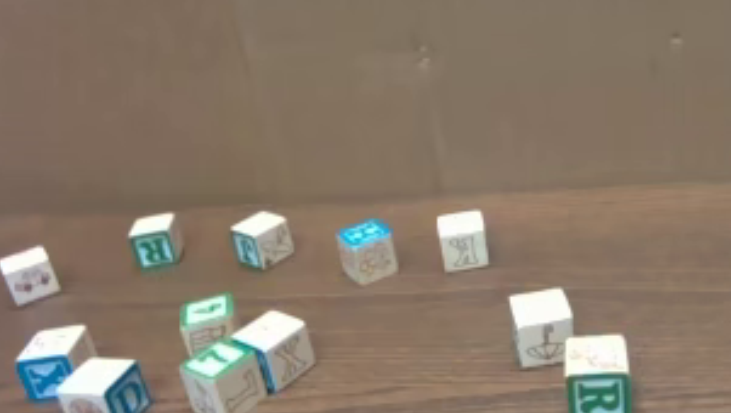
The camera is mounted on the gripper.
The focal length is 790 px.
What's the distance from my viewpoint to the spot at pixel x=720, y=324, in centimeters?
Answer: 41.8 centimeters
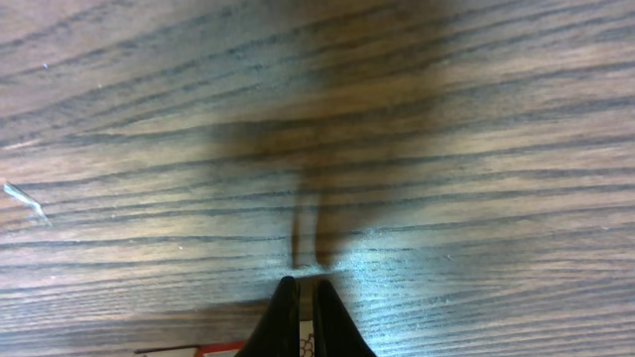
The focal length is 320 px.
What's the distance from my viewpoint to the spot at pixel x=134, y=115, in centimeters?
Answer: 8.4 centimeters
